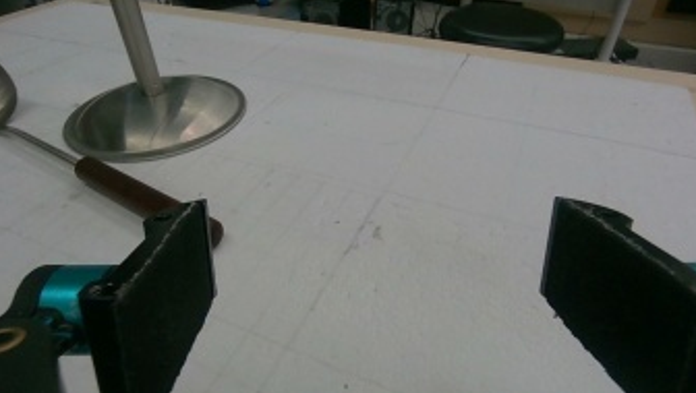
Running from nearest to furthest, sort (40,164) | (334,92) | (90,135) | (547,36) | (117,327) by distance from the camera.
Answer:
(117,327) < (40,164) < (90,135) < (334,92) < (547,36)

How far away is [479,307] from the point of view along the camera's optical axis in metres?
0.219

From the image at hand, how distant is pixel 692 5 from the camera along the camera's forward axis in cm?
193.5

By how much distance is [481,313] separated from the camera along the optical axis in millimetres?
217

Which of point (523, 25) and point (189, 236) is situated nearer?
point (189, 236)

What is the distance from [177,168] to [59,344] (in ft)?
0.865

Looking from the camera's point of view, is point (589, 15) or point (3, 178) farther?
point (589, 15)

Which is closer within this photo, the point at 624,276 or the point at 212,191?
the point at 624,276

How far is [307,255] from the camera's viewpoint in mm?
247

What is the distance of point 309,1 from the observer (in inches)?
68.49

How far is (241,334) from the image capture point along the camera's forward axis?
206 millimetres

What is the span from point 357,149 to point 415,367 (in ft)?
0.576

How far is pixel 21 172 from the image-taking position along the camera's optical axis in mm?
310

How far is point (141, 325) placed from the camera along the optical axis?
0.066 meters

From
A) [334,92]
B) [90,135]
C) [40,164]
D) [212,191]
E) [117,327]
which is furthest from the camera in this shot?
[334,92]

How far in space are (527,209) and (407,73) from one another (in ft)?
0.694

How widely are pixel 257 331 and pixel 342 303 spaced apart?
43 mm

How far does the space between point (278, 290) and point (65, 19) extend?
577 mm

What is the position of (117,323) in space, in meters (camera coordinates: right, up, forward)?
(-0.032, -0.018, 0.060)

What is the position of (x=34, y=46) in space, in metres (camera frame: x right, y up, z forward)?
(-0.367, 0.176, 0.513)

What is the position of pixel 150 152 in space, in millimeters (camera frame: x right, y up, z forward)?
(-144, 32, 323)

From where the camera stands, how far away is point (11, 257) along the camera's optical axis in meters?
0.244

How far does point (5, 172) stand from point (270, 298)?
0.234 meters
